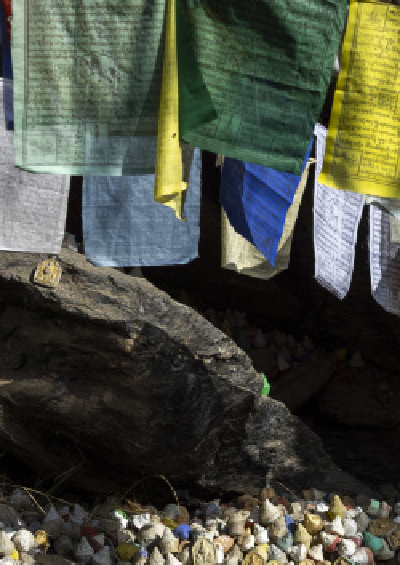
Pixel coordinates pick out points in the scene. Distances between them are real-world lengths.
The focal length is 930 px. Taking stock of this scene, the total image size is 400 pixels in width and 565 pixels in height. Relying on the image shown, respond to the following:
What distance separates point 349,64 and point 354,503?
3010 mm

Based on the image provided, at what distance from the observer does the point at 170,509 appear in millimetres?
4633

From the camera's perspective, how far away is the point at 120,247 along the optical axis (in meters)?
3.13

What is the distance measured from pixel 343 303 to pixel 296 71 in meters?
3.32

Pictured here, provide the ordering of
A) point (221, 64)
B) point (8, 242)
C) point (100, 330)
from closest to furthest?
point (221, 64), point (8, 242), point (100, 330)

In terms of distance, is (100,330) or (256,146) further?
(100,330)

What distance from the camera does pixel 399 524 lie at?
15.7 ft

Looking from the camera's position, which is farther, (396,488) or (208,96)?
(396,488)

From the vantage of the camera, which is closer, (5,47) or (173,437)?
(5,47)

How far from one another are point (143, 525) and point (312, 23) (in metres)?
2.74

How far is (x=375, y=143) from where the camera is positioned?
263 cm

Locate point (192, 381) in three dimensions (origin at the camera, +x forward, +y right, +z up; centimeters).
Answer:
(445, -3, -46)

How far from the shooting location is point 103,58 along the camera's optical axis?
2.58 m

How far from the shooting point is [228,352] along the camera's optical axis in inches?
179

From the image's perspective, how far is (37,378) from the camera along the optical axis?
436 centimetres

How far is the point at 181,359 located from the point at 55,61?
2079 mm

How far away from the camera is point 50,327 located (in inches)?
170

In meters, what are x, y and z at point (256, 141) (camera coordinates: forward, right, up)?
(2.64, 0.16, 0.40)

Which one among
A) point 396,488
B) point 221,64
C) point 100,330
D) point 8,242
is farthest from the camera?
point 396,488

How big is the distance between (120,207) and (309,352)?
3.10m

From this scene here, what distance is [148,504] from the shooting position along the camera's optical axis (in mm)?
4720

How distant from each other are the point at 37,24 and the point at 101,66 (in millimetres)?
203

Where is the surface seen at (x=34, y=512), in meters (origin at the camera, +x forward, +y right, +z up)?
(4.39, -0.74, -1.03)
